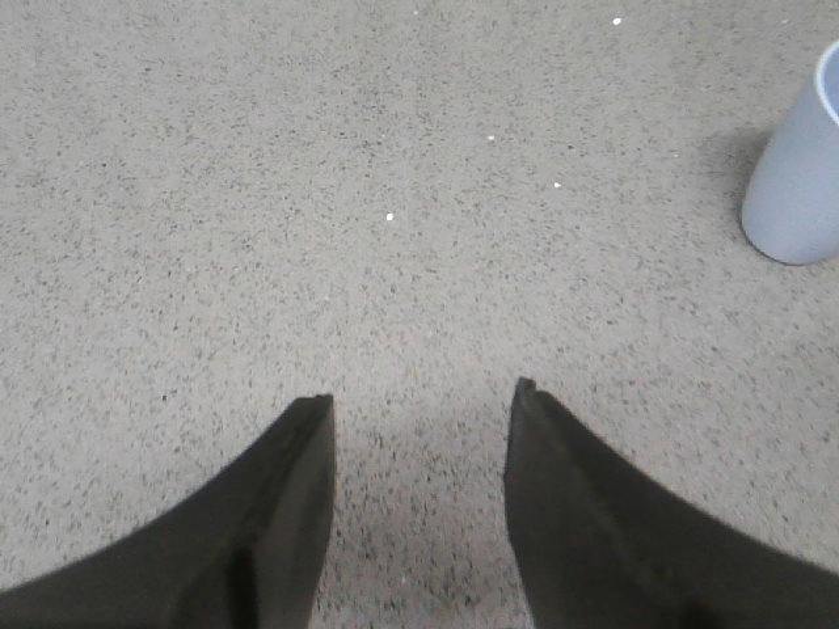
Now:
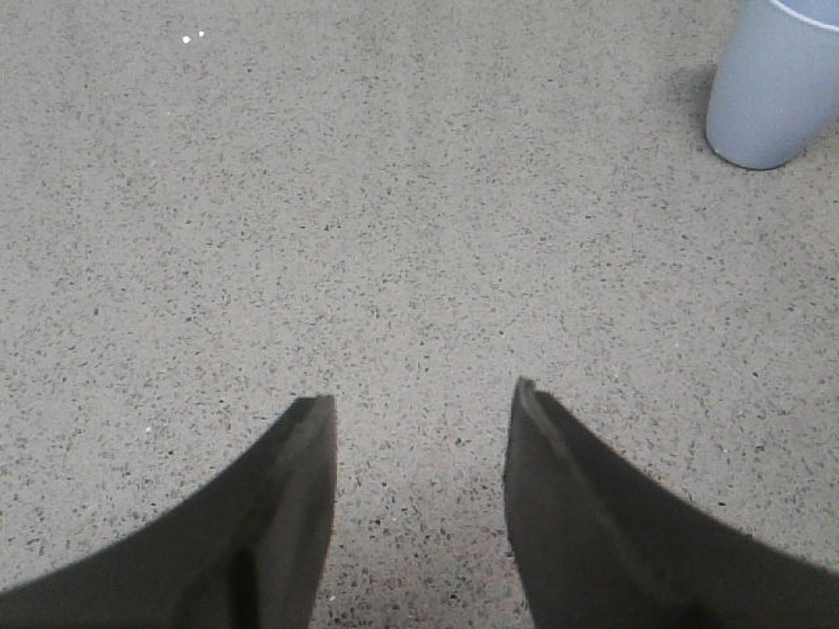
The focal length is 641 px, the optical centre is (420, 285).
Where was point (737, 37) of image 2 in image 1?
[785, 139]
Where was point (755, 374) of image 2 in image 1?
[784, 522]
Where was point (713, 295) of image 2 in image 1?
[743, 424]
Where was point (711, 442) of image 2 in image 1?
hidden
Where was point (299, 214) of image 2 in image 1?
[296, 317]
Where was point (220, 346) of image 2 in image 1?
hidden
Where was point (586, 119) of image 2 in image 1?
[609, 198]
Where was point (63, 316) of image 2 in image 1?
[46, 445]
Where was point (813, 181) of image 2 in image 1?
out of view
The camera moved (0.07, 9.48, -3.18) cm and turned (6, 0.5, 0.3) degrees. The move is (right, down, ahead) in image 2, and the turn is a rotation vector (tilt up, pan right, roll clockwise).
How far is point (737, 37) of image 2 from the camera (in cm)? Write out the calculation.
In image 1: (785, 139)
Lens distortion: small
Without the rotation = (785, 139) rotated by (-6, -0.5, -0.3) degrees = (771, 207)
Disparity in y = 207 - 37 = 170 px
Pixels from centre = 207 - 285 = -78 px
Depth = (focal length * move down - pixels from centre * move ahead) / disparity = (641 * 9.48 - (-78) * (-3.18)) / 170 = (6076.68 - 248.04) / 170 = 5828.64 / 170 = 34.3 cm
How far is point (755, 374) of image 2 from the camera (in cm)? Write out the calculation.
In image 1: (784, 522)
Lens distortion: small
Without the rotation = (784, 522) rotated by (-6, -0.5, -0.3) degrees = (795, 598)
Disparity in y = 598 - 374 = 224 px
Pixels from centre = 598 - 285 = 313 px
Depth = (focal length * move down - pixels from centre * move ahead) / disparity = (641 * 9.48 - 313 * (-3.18)) / 224 = (6076.68 - (-995.34)) / 224 = 7072.02 / 224 = 31.6 cm
